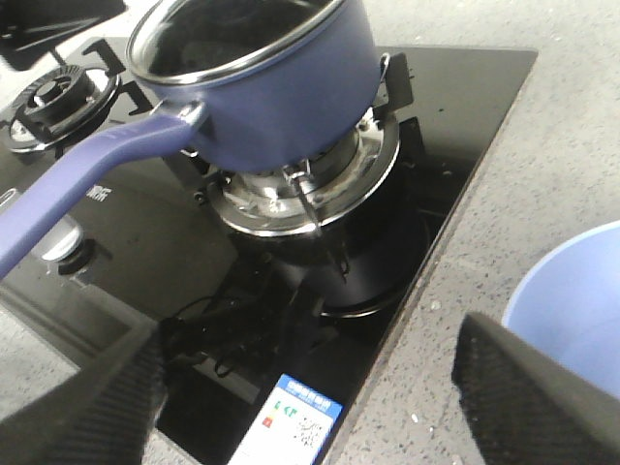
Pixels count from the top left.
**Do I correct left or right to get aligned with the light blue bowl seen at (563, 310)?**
Right.

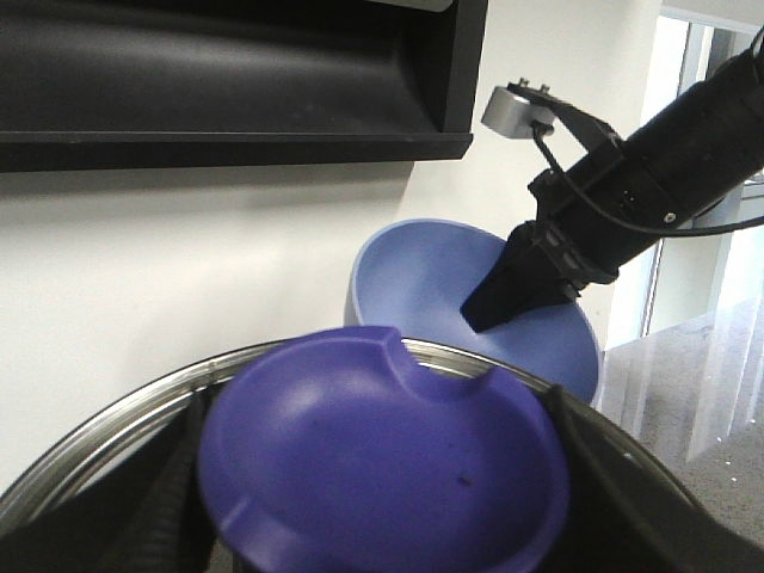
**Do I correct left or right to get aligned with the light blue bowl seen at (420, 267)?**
Right.

